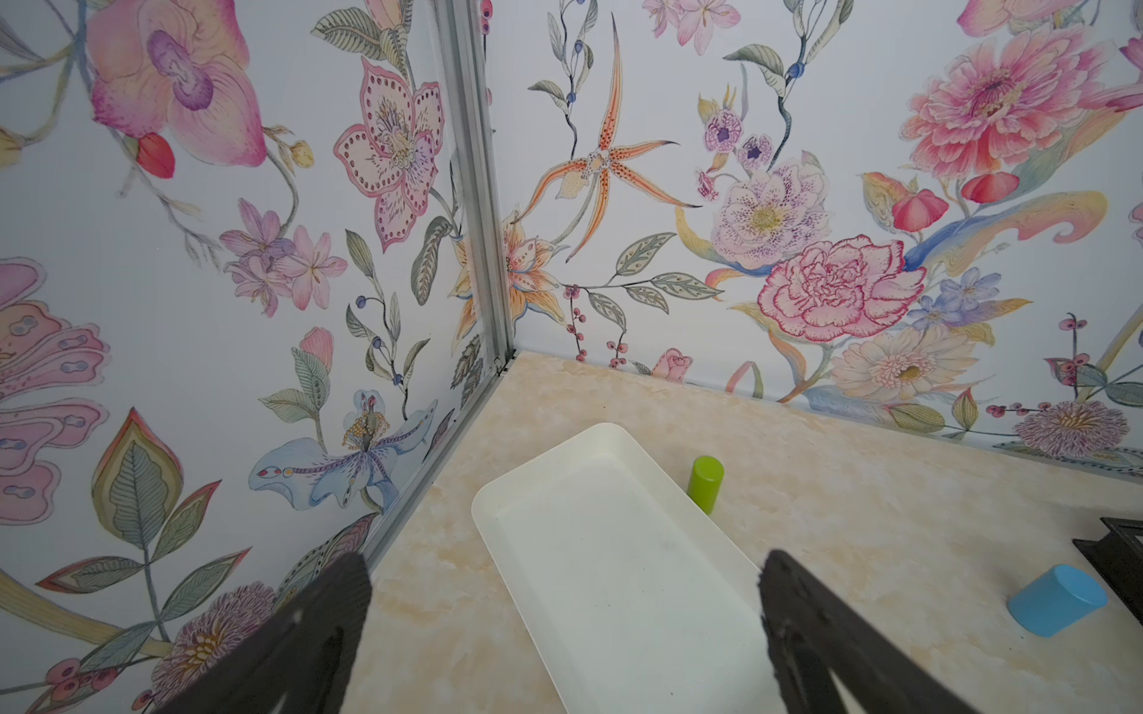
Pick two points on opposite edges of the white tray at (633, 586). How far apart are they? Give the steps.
Real size: about 19.1 cm
Edge pixels: (535, 643), (735, 546)
Apparent size = sqrt((735 - 535)^2 + (643 - 546)^2) = 222 px
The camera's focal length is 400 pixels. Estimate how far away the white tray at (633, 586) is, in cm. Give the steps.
Distance = focal length * real size / apparent size = 400 * 19.1 / 222 = 34.4 cm
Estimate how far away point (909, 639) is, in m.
0.335
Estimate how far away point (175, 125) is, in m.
0.235
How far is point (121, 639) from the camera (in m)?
0.254
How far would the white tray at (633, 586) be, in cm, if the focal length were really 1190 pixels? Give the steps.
Distance = focal length * real size / apparent size = 1190 * 19.1 / 222 = 102.4 cm
